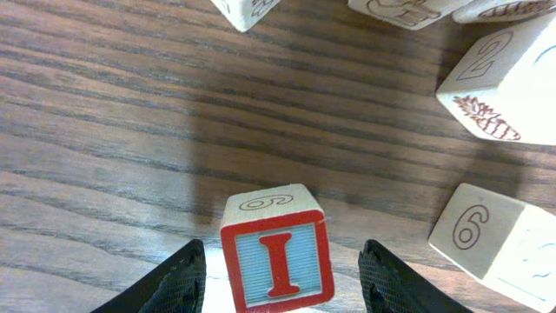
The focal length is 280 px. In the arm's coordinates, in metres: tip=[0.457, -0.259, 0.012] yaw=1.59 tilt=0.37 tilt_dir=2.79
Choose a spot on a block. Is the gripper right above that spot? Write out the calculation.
Block: at (273, 230)
Where the gripper would land: (277, 256)
Gap right in the picture ≈ -0.003 m
Gap up in the picture ≈ 0.015 m
Picture right, in the arm's axes = (cos(yaw), sin(yaw)) = (cos(1.59), sin(1.59)) = (-0.019, 1.000)
Picture up, in the arm's axes = (-sin(yaw), cos(yaw)) = (-1.000, -0.019)
Move = gap right · picture right + gap up · picture up = -0.003 · (-0.019, 1.000) + 0.015 · (-1.000, -0.019) = (-0.015, -0.003) m
Target = tip + move = (0.457, -0.259) + (-0.015, -0.003) = (0.442, -0.262) m
Distance to move = √((-0.015)² + (-0.003)²) = 0.015 m
Lined up (within 0.02 m)? 0.015 < 0.02, so yes
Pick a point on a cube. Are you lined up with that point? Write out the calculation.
Cube: at (495, 90)
Where the gripper would land: (277, 256)
Gap right in the picture ≈ 0.063 m
Gap up in the picture ≈ 0.055 m
Picture right, in the arm's axes = (cos(yaw), sin(yaw)) = (cos(1.59), sin(1.59)) = (-0.019, 1.000)
Picture up, in the arm's axes = (-sin(yaw), cos(yaw)) = (-1.000, -0.019)
Move = gap right · picture right + gap up · picture up = 0.063 · (-0.019, 1.000) + 0.055 · (-1.000, -0.019) = (-0.056, 0.062) m
Target = tip + move = (0.457, -0.259) + (-0.056, 0.062) = (0.401, -0.197) m
Distance to move = √((-0.056)² + 0.062²) = 0.084 m
Lined up (within 0.02 m)? 0.084 ≥ 0.02, so no
